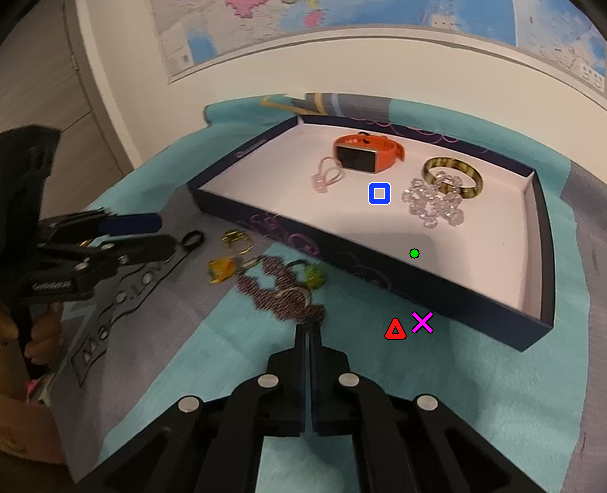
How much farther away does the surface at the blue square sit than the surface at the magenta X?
82 mm
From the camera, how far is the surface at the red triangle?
125 mm
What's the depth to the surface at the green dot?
157 mm
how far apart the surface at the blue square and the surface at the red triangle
121 mm
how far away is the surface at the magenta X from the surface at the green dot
51 mm
